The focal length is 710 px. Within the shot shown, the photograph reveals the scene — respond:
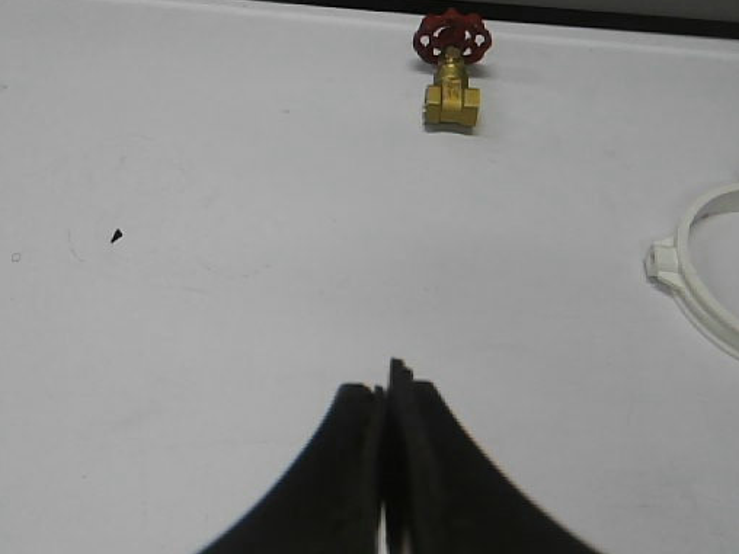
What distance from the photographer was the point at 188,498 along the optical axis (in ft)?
1.043

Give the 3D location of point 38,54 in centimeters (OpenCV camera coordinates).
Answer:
(-22.2, -14.9, 48.4)

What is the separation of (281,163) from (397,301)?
0.122m

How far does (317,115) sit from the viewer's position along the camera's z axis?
0.467 m

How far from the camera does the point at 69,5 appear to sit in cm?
51.7

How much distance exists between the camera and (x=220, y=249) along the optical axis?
1.305 ft

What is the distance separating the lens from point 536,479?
0.332m

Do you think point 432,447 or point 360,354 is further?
point 360,354

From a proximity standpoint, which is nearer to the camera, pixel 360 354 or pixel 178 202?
pixel 360 354

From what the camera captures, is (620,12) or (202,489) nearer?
(202,489)

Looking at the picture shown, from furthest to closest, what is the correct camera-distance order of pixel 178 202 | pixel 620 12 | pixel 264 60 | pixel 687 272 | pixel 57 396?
pixel 620 12
pixel 264 60
pixel 178 202
pixel 687 272
pixel 57 396

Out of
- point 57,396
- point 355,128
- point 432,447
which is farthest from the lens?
point 355,128

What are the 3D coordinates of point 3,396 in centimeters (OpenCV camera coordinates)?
(-17.1, 5.6, 34.0)

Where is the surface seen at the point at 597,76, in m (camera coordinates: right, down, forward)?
(0.163, -0.144, 0.507)

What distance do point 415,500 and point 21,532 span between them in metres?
0.280

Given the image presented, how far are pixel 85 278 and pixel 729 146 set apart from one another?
410 mm

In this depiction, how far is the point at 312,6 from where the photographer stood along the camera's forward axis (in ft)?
1.756

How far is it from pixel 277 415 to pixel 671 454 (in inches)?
7.46

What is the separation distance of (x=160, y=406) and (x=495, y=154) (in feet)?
0.834

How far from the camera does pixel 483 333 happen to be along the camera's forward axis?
1.233 feet

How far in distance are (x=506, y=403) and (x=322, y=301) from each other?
0.110m

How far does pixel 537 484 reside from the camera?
0.330 metres

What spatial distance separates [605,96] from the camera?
0.495 meters
